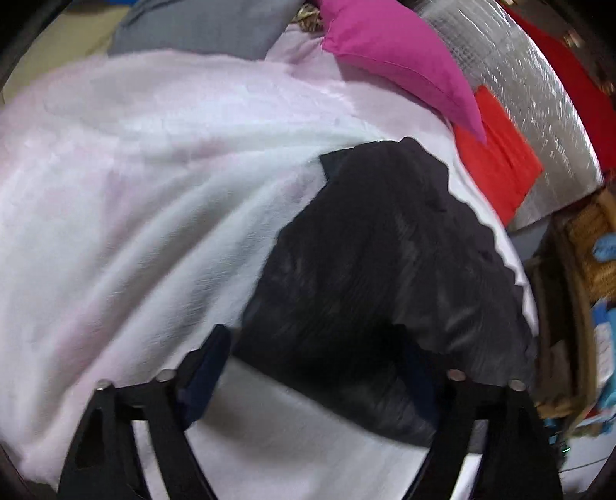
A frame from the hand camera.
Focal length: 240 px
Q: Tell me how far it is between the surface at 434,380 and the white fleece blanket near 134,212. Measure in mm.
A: approximately 167 millimeters
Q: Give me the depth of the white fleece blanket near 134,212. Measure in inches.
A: approximately 4.4 inches
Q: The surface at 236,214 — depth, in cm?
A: approximately 14.1 centimeters
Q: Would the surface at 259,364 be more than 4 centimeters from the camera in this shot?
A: yep
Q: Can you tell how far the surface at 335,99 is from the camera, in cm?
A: approximately 32.3 centimeters
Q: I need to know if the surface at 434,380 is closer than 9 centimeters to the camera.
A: yep
